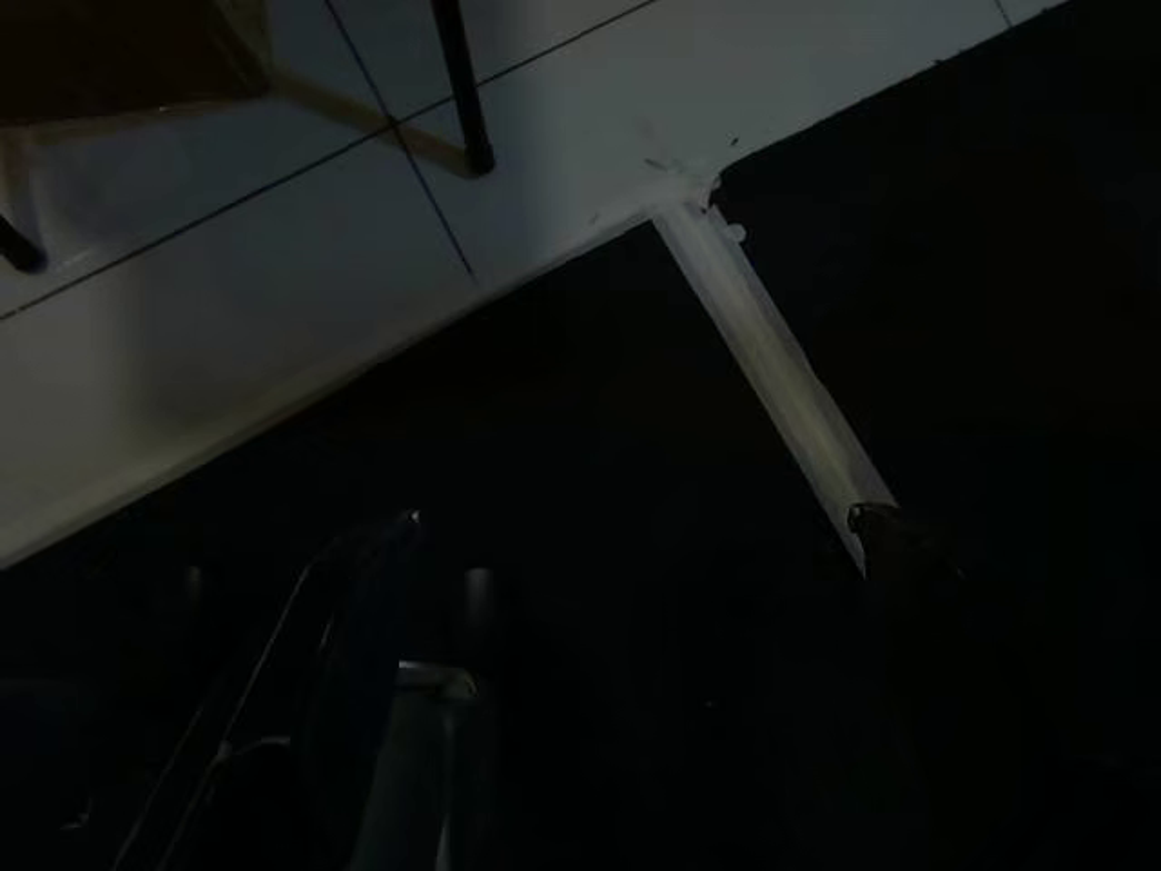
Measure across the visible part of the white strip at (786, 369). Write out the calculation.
Actual size ≈ 5.8 cm
Endpoints: (754, 389), (805, 359)
Size in pixels = sqrt((805 - 754)^2 + (389 - 359)^2) = 59 px
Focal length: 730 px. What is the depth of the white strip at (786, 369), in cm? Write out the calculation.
Depth = focal length * actual size / size in pixels = 730 * 5.8 / 59 = 71.8 cm
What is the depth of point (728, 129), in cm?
71.7
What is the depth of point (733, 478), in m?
0.690
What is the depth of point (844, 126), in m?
0.721
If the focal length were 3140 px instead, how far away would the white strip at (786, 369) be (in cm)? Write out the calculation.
Depth = focal length * actual size / size in pixels = 3140 * 5.8 / 59 = 308.7 cm
